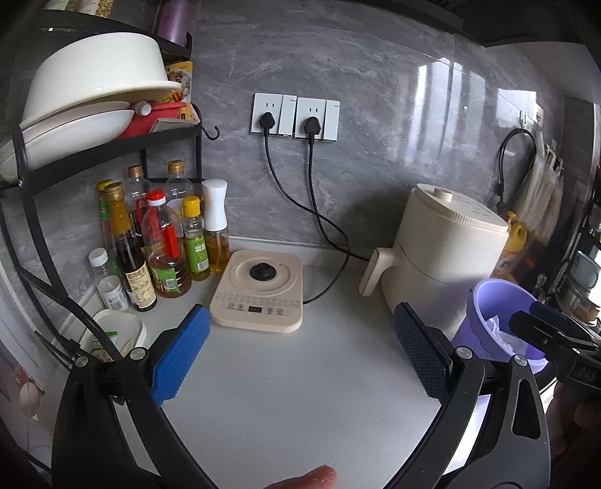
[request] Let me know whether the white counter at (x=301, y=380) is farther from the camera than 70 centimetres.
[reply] No
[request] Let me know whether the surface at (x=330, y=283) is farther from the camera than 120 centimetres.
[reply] No
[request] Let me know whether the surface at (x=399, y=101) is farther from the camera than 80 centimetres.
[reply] No
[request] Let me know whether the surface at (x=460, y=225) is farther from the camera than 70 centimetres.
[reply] No
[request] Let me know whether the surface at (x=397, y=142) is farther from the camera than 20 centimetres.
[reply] Yes
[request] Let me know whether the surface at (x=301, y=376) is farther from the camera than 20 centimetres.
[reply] Yes
